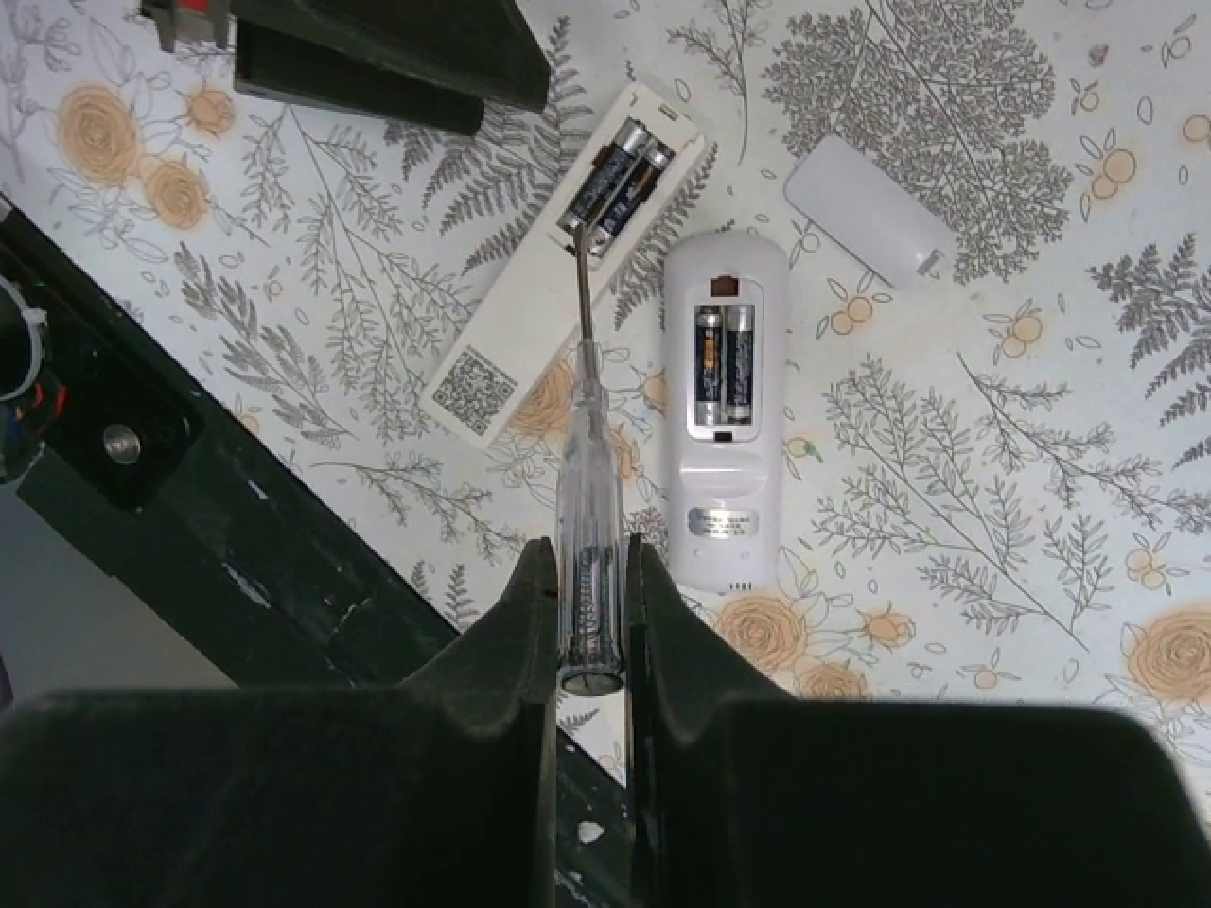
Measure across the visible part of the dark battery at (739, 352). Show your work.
Actual size ~ 4.4 cm
Edge pixels: (739, 305), (739, 422)
Size in pixels = 422 - 305 = 117 px
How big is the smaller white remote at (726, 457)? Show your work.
Actual size ~ 14.0 cm
Edge pixels: (726, 233), (726, 591)
Size in pixels = 591 - 233 = 358 px
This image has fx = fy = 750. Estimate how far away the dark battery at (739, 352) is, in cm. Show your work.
Depth = focal length * actual size / size in pixels = 750 * 4.4 / 117 = 28.2 cm
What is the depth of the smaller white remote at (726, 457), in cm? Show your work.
Depth = focal length * actual size / size in pixels = 750 * 14.0 / 358 = 29.3 cm
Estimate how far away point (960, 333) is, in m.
0.277
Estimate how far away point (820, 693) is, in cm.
33.3
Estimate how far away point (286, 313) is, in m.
0.324
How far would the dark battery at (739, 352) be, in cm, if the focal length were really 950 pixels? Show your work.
Depth = focal length * actual size / size in pixels = 950 * 4.4 / 117 = 35.7 cm
